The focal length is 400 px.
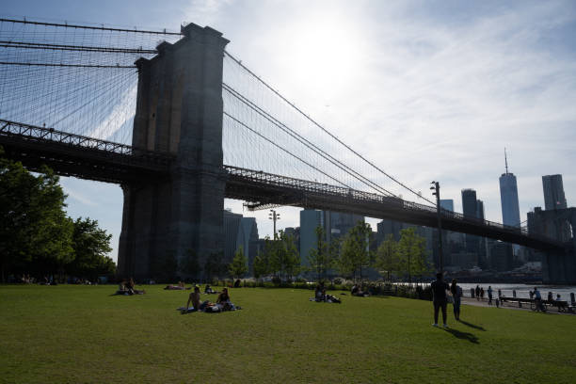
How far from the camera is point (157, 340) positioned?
9633mm

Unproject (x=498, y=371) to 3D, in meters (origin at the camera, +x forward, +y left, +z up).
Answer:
(7.43, -3.90, -3.32)

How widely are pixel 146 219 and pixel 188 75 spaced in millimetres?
20286

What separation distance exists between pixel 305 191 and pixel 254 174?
29.5 ft

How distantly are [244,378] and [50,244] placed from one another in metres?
32.0

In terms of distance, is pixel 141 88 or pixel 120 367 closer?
pixel 120 367

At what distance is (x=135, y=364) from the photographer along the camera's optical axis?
734cm

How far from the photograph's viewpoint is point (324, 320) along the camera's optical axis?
551 inches

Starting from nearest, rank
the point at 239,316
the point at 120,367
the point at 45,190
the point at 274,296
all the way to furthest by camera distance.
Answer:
the point at 120,367
the point at 239,316
the point at 274,296
the point at 45,190

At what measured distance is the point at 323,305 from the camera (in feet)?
66.7

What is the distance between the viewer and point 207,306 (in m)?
16.3

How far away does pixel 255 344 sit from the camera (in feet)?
30.8

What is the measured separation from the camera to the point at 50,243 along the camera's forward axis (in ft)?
107

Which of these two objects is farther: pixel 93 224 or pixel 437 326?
pixel 93 224

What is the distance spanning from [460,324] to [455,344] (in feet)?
15.7

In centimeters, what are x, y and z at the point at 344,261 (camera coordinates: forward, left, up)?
(4916, -698, -848)

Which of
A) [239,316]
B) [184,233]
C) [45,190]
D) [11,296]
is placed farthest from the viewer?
[184,233]

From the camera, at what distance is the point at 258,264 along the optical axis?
184 ft

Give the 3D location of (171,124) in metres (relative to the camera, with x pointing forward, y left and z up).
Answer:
(59.28, 17.18, 9.94)

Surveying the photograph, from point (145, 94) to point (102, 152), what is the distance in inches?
783

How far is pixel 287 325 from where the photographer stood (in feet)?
41.2

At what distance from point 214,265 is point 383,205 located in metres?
36.8

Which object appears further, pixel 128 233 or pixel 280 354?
pixel 128 233
